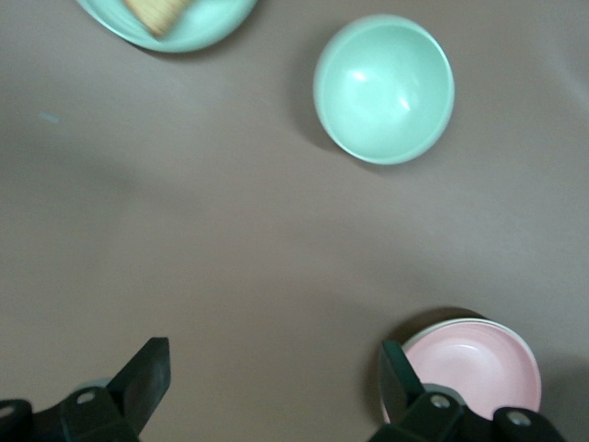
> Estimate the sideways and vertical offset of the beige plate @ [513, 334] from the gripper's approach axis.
Right 270 millimeters and down 93 millimeters
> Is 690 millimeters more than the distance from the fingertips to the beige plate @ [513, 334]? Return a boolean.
True
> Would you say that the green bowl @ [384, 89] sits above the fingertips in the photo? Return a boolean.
True
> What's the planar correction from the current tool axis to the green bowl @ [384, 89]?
Right 104 millimeters and up 189 millimeters
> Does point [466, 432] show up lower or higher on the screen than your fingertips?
Lower
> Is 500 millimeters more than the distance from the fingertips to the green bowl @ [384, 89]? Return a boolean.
True
